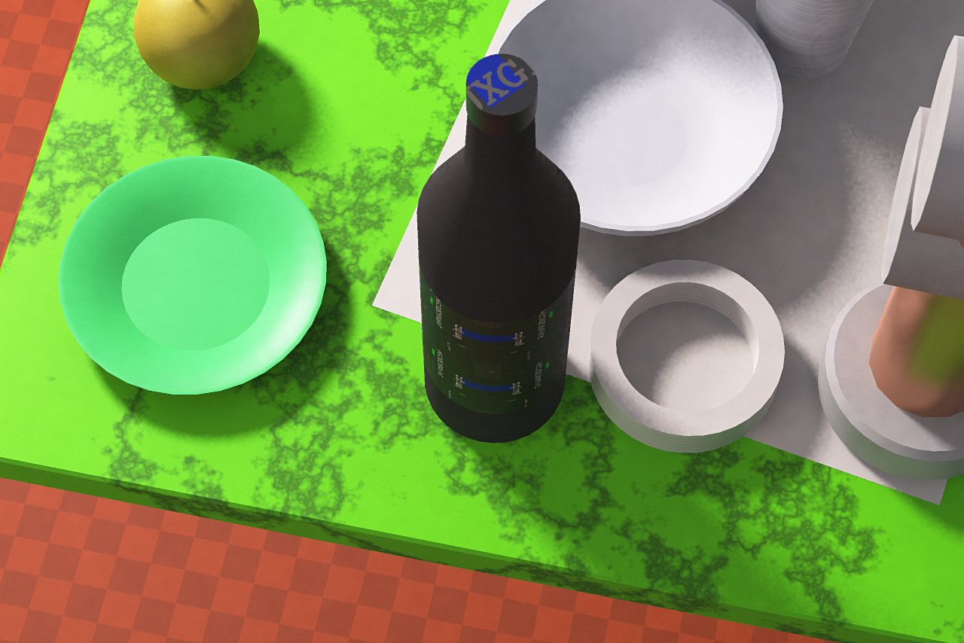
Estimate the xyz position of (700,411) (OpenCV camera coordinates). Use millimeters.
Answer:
(114, 47, 1141)

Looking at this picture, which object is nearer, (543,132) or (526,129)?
(526,129)

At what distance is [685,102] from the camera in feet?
4.082

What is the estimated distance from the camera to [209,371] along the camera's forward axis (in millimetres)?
1161

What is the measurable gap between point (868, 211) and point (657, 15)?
0.540 ft

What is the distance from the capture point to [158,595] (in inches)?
79.90

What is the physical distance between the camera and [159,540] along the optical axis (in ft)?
6.733

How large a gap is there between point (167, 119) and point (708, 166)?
1.013ft

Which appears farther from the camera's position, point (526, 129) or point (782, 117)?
point (782, 117)

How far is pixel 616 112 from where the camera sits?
1.241 metres

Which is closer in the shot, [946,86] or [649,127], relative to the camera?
[946,86]

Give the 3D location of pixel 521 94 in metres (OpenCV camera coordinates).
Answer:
(0.016, -0.094, 0.900)

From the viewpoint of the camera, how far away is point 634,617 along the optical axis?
6.636 ft

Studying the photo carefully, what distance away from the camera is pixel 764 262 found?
120.5 cm

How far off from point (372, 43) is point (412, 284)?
15.8cm

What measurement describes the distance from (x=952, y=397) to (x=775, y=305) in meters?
0.128

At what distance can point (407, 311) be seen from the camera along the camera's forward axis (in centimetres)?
119.1
